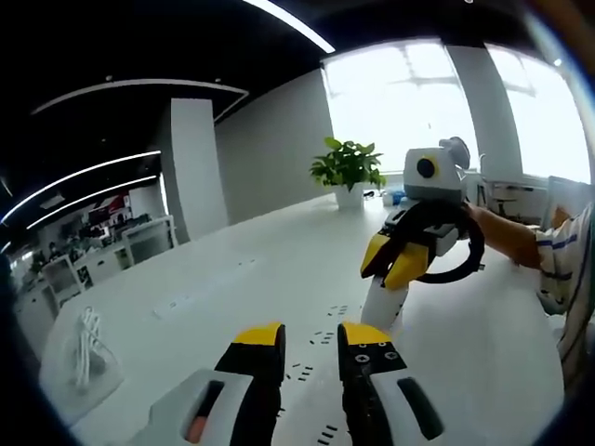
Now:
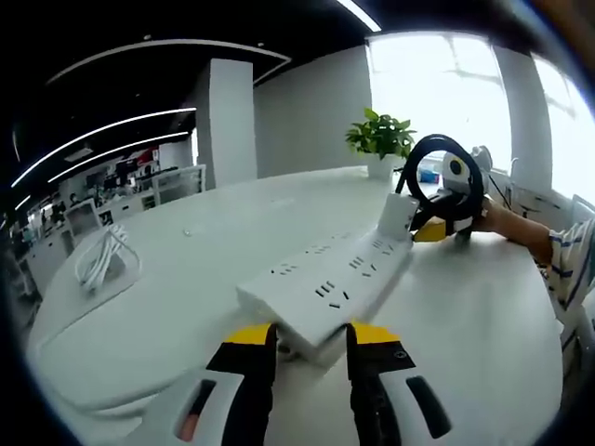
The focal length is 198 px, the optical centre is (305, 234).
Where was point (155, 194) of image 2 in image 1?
[127, 250]
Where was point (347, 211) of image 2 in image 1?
[322, 267]
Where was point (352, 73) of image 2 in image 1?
[310, 100]
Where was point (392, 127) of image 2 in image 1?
[357, 153]
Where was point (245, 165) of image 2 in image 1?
[214, 208]
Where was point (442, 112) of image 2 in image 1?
[403, 125]
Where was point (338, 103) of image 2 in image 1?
[299, 133]
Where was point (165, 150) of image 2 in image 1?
[136, 195]
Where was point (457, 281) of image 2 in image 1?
[453, 342]
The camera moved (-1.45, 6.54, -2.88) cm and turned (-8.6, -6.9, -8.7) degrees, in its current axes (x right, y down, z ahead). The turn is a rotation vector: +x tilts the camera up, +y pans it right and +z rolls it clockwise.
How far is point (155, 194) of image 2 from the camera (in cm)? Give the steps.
Same point in image 1: (127, 250)
Lens distortion: too large to triangulate
Depth ≈ 110.1 cm
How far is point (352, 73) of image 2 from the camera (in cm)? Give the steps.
Same point in image 1: (310, 100)
Lens distortion: too large to triangulate
Depth ≈ 186.3 cm
